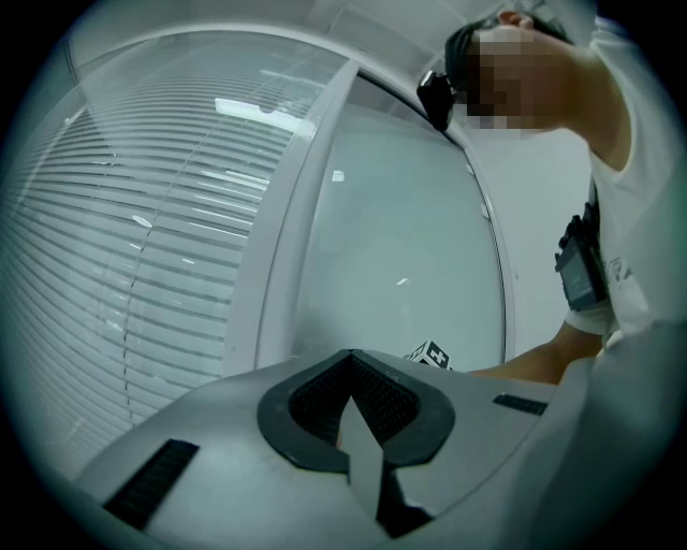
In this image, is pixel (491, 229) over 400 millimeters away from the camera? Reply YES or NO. YES
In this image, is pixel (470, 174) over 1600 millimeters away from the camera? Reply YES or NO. NO
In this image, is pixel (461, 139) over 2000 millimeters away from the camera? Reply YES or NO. NO
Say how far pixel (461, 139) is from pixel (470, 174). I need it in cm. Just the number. 45.0
